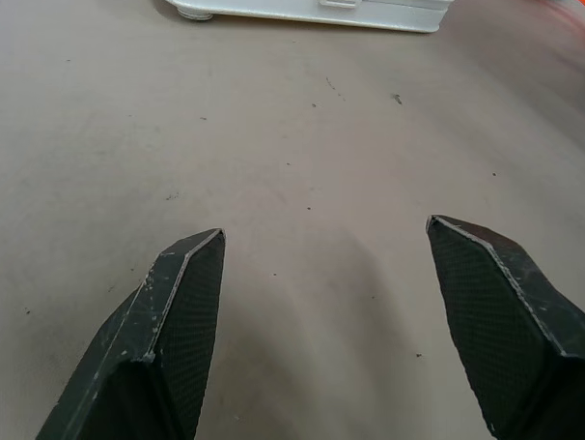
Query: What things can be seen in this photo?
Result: Two black gripper fingers, a pale speckled surface, part of a white object
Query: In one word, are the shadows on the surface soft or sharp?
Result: Soft
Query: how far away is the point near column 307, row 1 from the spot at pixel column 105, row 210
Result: 165 millimeters
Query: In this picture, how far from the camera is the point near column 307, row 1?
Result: 213 millimeters
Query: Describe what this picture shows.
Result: Two worn black gripper fingers are held open over a pale surface dotted with dark specks, with the lower edge of a white object at the top.
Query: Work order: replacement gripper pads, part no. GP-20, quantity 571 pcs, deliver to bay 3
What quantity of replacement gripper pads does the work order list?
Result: The work order lists 571 pcs.
